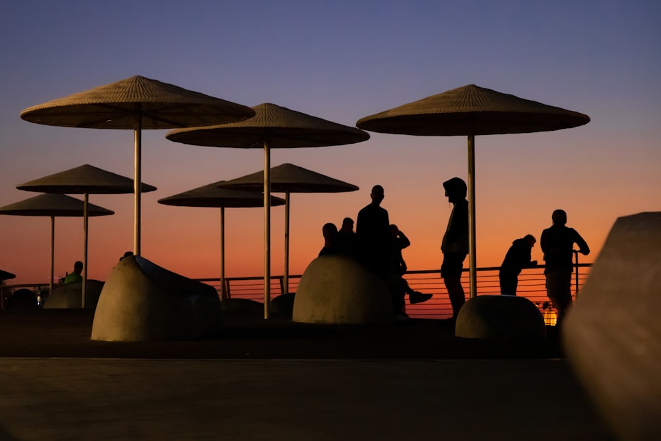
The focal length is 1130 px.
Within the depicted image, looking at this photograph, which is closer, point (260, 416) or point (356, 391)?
point (260, 416)

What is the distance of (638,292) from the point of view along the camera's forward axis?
3428 mm

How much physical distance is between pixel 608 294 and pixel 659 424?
492 millimetres

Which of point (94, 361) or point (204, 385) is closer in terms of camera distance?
point (204, 385)

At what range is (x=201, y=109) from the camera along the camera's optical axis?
14802 mm

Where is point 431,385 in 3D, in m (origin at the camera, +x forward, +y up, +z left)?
(7.54, -1.11, -0.68)

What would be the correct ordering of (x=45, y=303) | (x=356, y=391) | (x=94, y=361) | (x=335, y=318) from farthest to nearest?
(x=45, y=303)
(x=335, y=318)
(x=94, y=361)
(x=356, y=391)

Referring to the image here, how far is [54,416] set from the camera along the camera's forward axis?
6.14 metres

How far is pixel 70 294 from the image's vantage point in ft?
71.9

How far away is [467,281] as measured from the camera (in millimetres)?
20661

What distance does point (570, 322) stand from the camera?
366 cm

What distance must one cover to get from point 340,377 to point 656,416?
16.0ft

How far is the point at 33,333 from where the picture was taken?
42.8ft

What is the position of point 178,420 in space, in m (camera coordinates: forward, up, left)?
(5.94, -1.06, 0.80)

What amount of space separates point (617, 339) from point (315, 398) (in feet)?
11.9

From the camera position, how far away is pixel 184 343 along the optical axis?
11340 mm

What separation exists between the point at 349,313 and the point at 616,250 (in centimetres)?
1023

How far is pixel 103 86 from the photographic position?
14.3 meters

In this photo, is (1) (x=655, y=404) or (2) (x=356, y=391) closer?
(1) (x=655, y=404)

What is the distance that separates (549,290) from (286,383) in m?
8.53

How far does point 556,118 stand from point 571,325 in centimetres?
1098

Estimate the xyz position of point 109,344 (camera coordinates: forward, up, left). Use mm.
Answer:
(11354, -1245, 2229)

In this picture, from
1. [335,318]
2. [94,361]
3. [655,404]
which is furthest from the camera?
[335,318]
